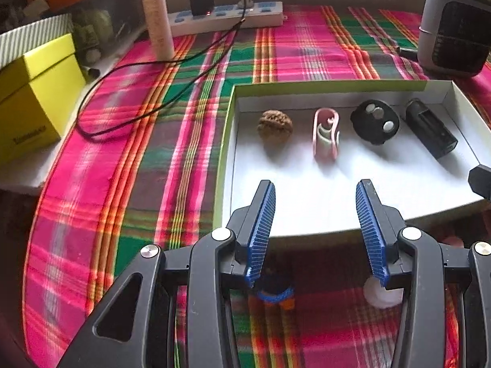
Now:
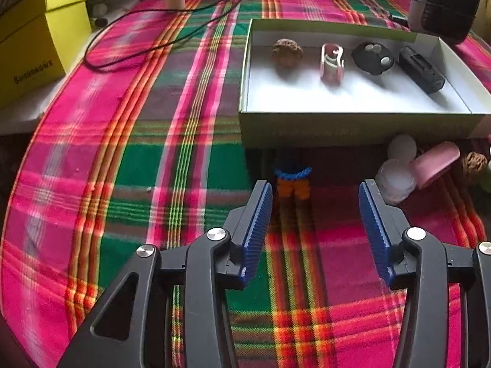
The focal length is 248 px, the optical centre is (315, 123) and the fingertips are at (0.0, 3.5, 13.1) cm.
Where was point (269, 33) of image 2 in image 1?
[257, 99]
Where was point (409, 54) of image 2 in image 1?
[417, 111]
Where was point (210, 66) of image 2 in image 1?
[195, 142]
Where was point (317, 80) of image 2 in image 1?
[310, 158]
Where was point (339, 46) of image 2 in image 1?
[335, 112]
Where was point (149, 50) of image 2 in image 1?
[136, 119]
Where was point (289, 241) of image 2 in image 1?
[274, 346]
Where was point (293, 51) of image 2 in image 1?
[280, 128]
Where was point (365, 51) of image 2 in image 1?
[366, 115]
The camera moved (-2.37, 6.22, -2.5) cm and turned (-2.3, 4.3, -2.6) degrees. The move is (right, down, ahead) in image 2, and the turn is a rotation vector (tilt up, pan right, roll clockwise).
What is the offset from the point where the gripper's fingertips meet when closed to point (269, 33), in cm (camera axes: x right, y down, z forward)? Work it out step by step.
In image 1: (257, 99)
Lens distortion: too large to triangulate
Depth ~ 25.6 cm
Right of the camera ~ -4.9 cm
Down from the camera ~ -9.9 cm
Offset = (right, down, depth) - fingertips = (-4.9, -9.9, 25.6) - (0.0, 3.5, 13.1) = (-4.9, -13.4, 12.5) cm
Between the fingers? no
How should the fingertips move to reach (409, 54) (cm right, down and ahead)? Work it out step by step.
In image 1: (417, 111)
Lens distortion: too large to triangulate
Depth ~ 26.5 cm
Right of the camera ~ 10.9 cm
Down from the camera ~ -8.0 cm
Offset = (right, down, depth) - fingertips = (10.9, -8.0, 26.5) - (0.0, 3.5, 13.1) = (10.9, -11.5, 13.4) cm
Between the fingers? no
